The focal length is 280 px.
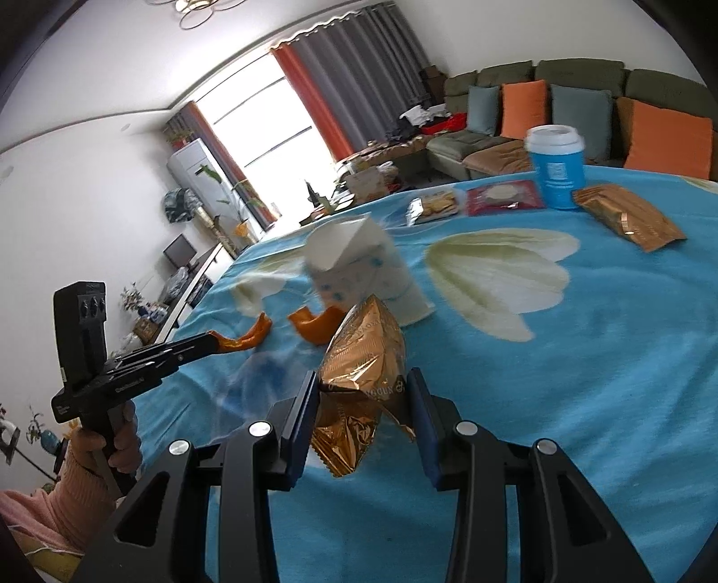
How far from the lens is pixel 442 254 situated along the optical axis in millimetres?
228

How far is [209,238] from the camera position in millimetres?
2955

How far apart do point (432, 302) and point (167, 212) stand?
3.350m

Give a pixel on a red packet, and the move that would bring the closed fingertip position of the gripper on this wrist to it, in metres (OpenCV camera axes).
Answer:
(502, 197), offset (0.145, -0.155, 0.114)

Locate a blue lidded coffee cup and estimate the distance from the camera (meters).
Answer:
(556, 166), 0.170 meters

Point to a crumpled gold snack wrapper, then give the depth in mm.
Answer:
(364, 380), 108 mm

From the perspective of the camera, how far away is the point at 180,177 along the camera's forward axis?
8.573ft

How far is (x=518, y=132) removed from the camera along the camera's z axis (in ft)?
3.965

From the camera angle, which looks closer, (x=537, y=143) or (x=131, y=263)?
(x=537, y=143)

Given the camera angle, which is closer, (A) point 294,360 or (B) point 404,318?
(B) point 404,318

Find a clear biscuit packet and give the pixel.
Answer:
(433, 206)

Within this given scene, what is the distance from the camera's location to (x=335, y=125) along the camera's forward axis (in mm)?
2896

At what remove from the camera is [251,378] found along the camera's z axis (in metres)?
0.228

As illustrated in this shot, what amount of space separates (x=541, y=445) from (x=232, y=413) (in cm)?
22.2

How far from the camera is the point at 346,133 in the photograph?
9.832 ft

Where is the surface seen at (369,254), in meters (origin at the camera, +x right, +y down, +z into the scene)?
(0.004, -0.033, 0.159)

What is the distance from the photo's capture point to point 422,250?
0.245 meters

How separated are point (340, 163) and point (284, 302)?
2.853 meters

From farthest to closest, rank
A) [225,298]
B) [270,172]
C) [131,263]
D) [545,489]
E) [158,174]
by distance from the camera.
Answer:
[270,172] > [158,174] > [131,263] > [225,298] > [545,489]

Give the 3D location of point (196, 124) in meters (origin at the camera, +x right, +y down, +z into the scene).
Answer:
(-2.165, -2.440, 2.501)

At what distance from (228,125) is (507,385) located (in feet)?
13.870
